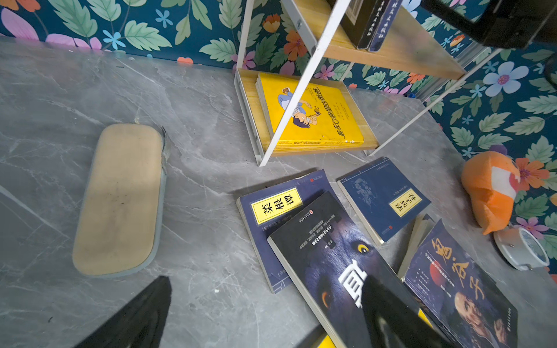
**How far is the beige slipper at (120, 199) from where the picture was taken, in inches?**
8.5 inches

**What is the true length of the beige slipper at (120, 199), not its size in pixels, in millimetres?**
176 millimetres

